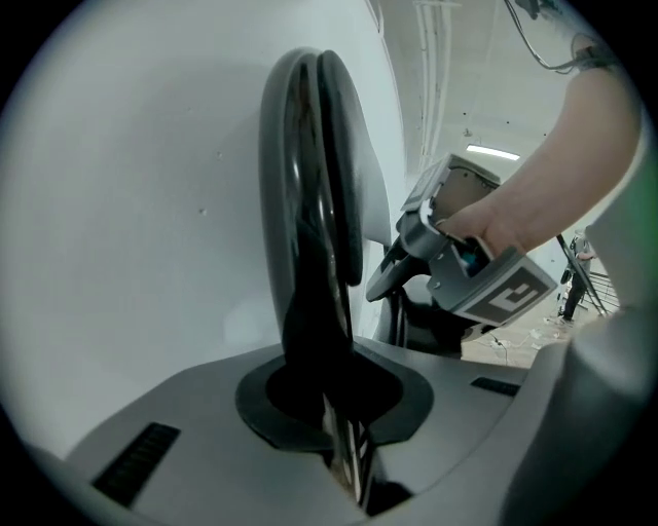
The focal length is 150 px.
Of the two, the surface at <423, 154> and the surface at <410, 165>, which is closest to the camera?
1: the surface at <423, 154>
2: the surface at <410, 165>
1: the surface at <423, 154>
Camera-to-surface at <441, 146> range?
1: 3.78 meters
2: 2.52 meters
2: 2.52 meters
If you stretched a string from the surface at <410, 165> straight to the surface at <441, 146>, how long would it be?
1: 0.87 meters
2: 1.35 meters
3: 2.09 meters
1: 0.87 meters
